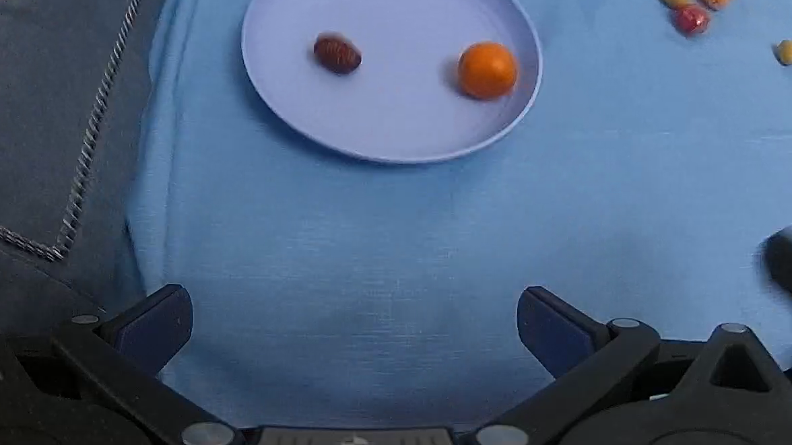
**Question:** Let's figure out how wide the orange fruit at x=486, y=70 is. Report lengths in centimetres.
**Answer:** 4.0cm

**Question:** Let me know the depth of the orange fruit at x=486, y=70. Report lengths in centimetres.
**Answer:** 30.3cm

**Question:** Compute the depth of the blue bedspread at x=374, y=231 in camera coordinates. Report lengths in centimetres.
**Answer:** 27.7cm

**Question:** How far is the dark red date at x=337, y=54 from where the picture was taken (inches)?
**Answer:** 12.3in

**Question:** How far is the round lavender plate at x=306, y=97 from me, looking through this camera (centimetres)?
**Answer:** 31.2cm

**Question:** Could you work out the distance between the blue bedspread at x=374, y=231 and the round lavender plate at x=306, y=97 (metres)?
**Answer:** 0.097m

